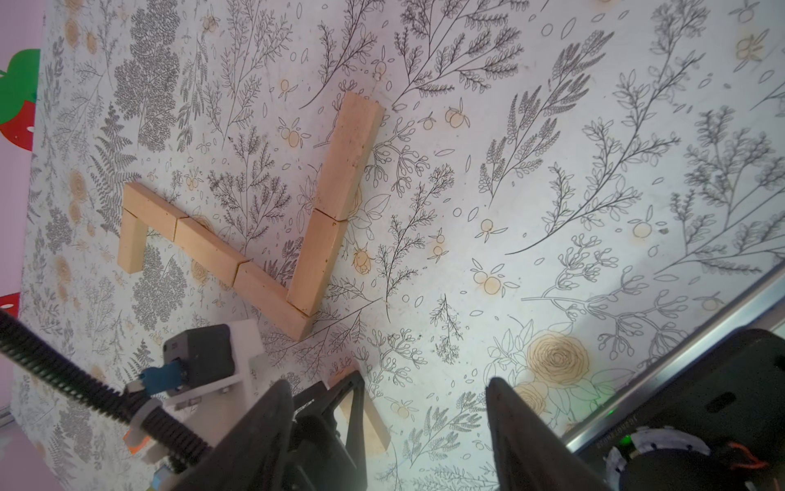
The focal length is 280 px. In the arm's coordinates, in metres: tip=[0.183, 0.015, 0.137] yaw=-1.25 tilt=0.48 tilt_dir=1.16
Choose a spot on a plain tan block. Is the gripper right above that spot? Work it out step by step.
Plain tan block: pixel (361, 115)
Spot straight below the gripper: (450, 284)
Gap right in the picture ≈ -0.068 m
Gap up in the picture ≈ 0.119 m
Picture right, in the arm's axes = (cos(yaw), sin(yaw)) = (cos(-1.25), sin(-1.25)) = (0.315, -0.949)
Picture up, in the arm's axes = (-sin(yaw), cos(yaw)) = (0.949, 0.315)
Move = gap right × picture right + gap up × picture up = -0.068 × (0.315, -0.949) + 0.119 × (0.949, 0.315) = (0.092, 0.102) m
Target = tip + move = (0.183, 0.015) + (0.092, 0.102) = (0.275, 0.117) m
Length of the move = √(0.092² + 0.102²) = 0.137 m
Lined up (within 0.02 m)? 0.137 ≥ 0.02, so no
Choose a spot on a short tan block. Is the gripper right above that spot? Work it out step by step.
Short tan block: pixel (197, 241)
Spot straight below the gripper: (450, 284)
Gap right in the picture ≈ -0.261 m
Gap up in the picture ≈ 0.018 m
Picture right, in the arm's axes = (cos(yaw), sin(yaw)) = (cos(-1.25), sin(-1.25)) = (0.315, -0.949)
Picture up, in the arm's axes = (-sin(yaw), cos(yaw)) = (0.949, 0.315)
Move = gap right × picture right + gap up × picture up = -0.261 × (0.315, -0.949) + 0.018 × (0.949, 0.315) = (-0.065, 0.253) m
Target = tip + move = (0.183, 0.015) + (-0.065, 0.253) = (0.118, 0.268) m
Length of the move = √((-0.065)² + 0.253²) = 0.261 m
Lined up (within 0.02 m)? 0.261 ≥ 0.02, so no
